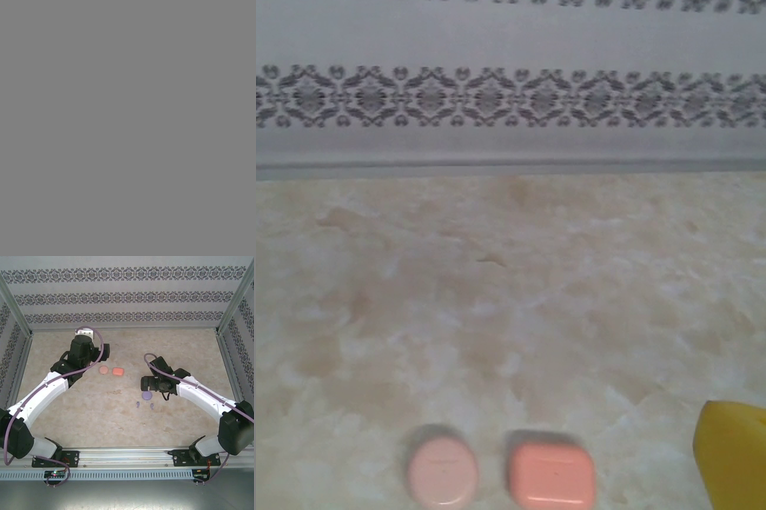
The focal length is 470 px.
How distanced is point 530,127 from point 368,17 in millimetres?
207

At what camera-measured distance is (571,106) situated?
1.670 ft

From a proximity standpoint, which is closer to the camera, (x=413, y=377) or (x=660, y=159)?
(x=413, y=377)

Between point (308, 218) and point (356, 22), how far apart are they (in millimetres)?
184

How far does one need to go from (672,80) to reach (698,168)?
0.130 m

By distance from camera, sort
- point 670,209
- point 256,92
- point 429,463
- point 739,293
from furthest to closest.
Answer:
point 670,209, point 739,293, point 256,92, point 429,463

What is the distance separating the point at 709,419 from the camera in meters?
0.091

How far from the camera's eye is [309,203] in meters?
0.445

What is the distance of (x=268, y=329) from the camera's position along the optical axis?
1.185 ft

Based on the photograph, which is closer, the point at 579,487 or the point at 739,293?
the point at 579,487

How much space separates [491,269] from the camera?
438 mm

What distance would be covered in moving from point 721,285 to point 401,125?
0.363 m

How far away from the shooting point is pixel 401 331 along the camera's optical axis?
384mm

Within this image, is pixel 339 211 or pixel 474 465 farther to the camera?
pixel 339 211

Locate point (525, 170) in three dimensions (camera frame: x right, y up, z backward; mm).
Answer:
(15, 96, -529)

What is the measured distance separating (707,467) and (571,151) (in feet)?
1.639

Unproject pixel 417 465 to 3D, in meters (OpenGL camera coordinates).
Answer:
(-0.063, -0.143, -0.308)

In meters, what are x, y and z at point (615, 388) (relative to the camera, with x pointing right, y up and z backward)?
(0.085, -0.109, -0.391)

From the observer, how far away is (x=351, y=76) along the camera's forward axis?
1.398 ft

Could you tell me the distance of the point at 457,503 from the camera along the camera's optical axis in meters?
0.303

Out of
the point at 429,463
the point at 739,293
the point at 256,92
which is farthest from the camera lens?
the point at 739,293

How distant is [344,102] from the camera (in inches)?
17.57

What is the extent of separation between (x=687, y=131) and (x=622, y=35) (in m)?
0.171
